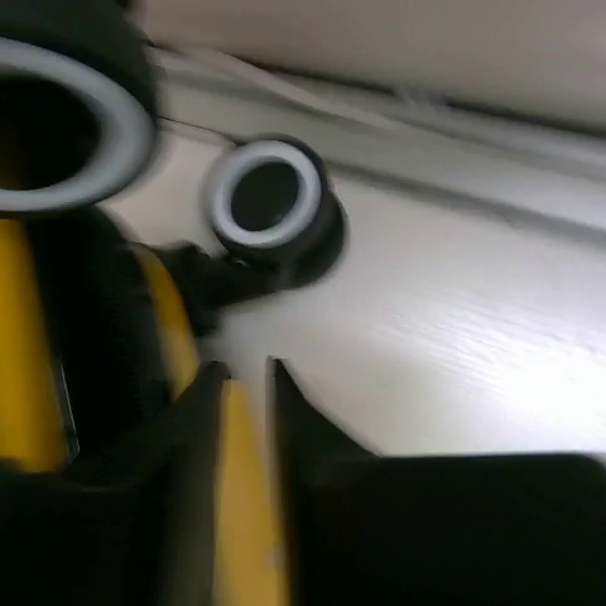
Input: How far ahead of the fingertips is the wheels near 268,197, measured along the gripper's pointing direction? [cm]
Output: 10.3 centimeters
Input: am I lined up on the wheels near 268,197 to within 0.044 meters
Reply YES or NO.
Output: YES
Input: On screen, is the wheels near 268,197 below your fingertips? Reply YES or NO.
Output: NO
